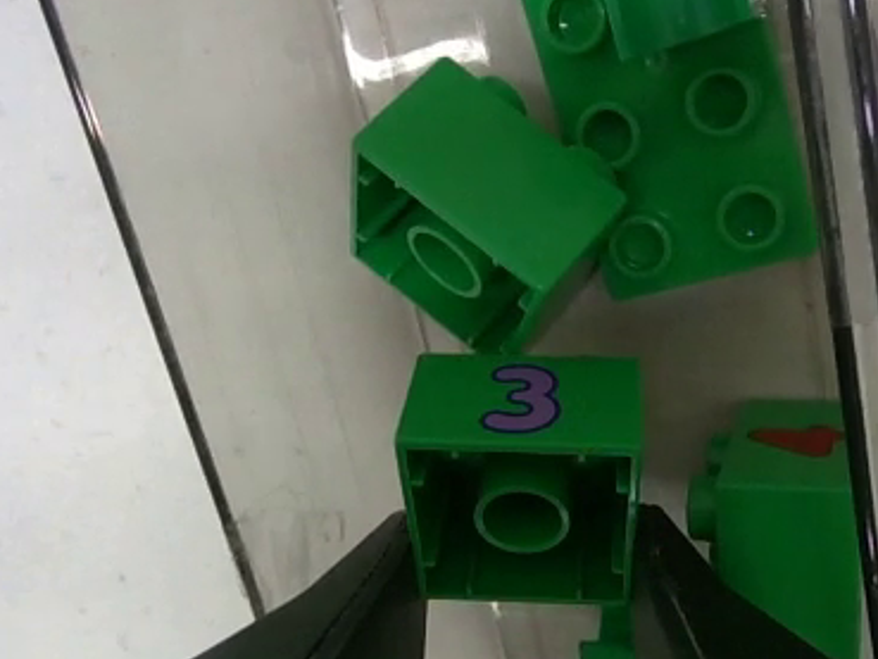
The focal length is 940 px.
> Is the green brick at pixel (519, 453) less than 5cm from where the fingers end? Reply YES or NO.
YES
